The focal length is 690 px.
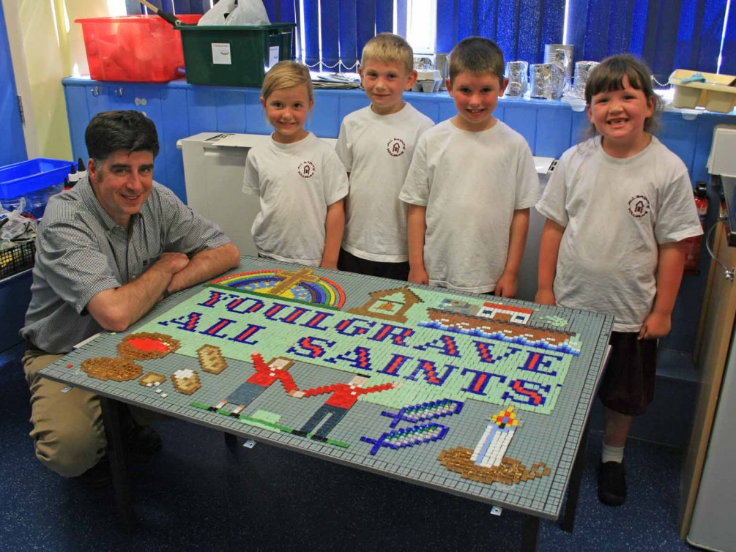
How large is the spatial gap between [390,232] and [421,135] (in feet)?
1.12

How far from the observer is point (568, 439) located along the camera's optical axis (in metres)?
1.28

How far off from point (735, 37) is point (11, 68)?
3086 mm

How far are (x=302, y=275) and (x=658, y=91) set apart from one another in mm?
1683

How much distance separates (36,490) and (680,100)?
246cm

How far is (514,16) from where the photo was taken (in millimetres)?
2839

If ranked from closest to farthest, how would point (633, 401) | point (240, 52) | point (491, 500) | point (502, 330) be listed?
point (491, 500) → point (502, 330) → point (633, 401) → point (240, 52)

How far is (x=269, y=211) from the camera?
2287mm

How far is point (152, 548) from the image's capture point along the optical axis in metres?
1.90

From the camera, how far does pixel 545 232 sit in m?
2.05

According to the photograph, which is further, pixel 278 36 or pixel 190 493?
pixel 278 36

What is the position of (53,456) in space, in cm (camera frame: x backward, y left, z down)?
(-184, 83, 48)

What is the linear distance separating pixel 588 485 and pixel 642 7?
1775 mm

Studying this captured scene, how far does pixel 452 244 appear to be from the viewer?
2156 millimetres

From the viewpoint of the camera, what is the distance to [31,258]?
95.6 inches

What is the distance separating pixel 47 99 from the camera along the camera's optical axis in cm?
341

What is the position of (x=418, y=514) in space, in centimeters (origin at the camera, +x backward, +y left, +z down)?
(-203, -15, 70)

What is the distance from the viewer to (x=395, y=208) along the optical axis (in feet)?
7.62

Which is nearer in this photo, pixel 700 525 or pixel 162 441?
pixel 700 525

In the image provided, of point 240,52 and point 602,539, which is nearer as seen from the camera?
point 602,539

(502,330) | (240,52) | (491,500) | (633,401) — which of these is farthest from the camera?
(240,52)

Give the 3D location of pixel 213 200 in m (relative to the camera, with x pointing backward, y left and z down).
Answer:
(-3.14, 0.70, -0.34)

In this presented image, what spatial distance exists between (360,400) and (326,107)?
1.88 m
